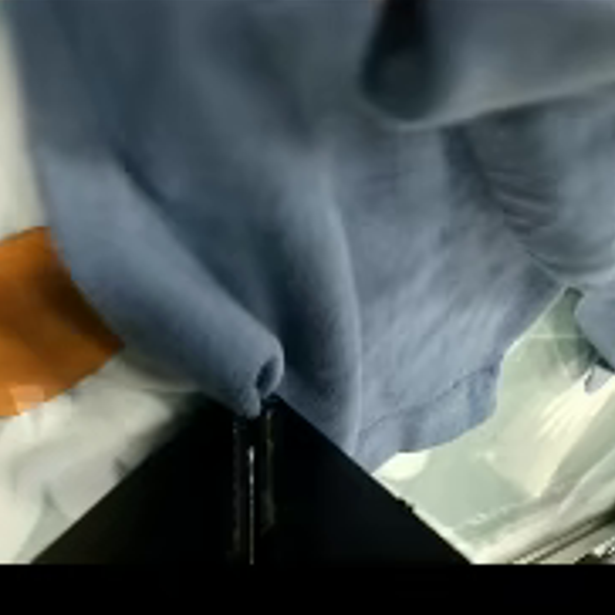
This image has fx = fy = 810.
<question>Is the surface at 62,268 at less than 0.05 metres from the camera?</question>
<answer>no</answer>
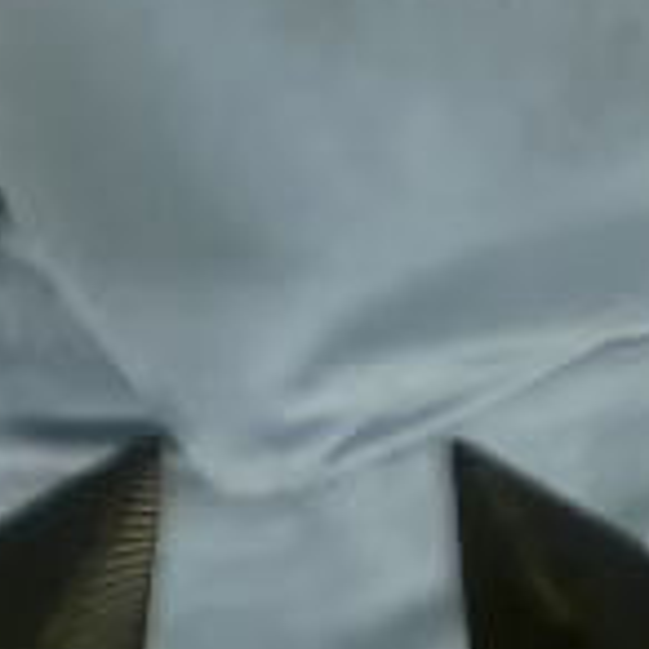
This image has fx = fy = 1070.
<question>Is the surface at 628,37 at less than 0.1 metres from the camera?</question>
<answer>no</answer>
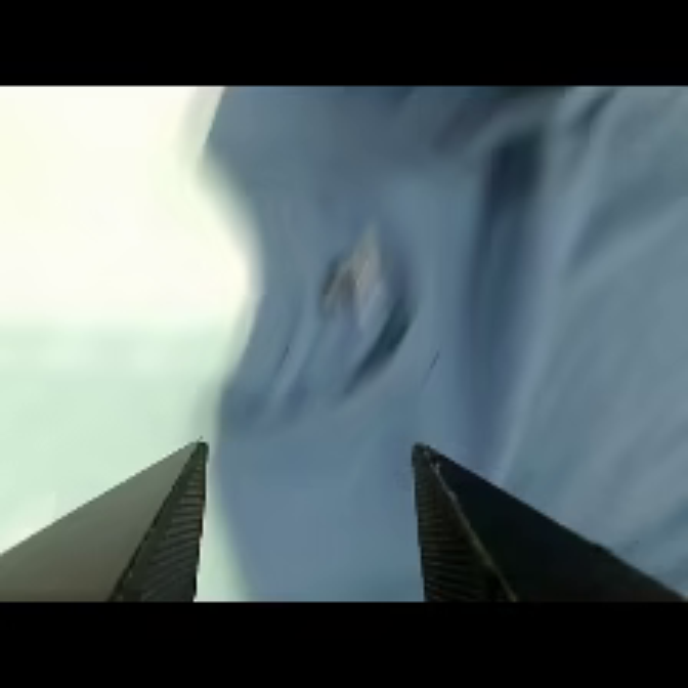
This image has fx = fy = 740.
<question>Is the surface at 44,259 at less than 0.22 metres from the camera?</question>
<answer>no</answer>
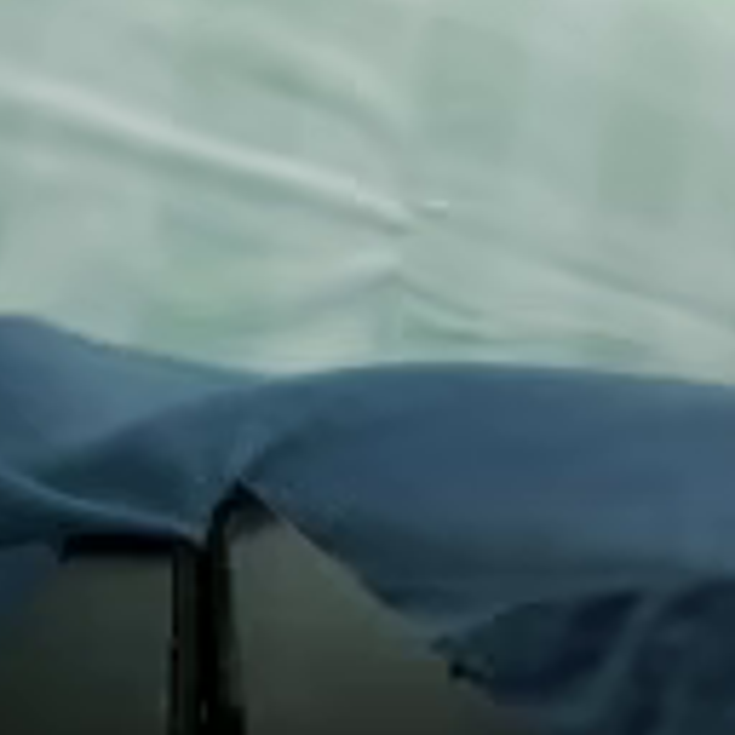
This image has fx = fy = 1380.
<question>Is the surface at 89,272 at less than 0.6 metres from the camera?</question>
<answer>yes</answer>
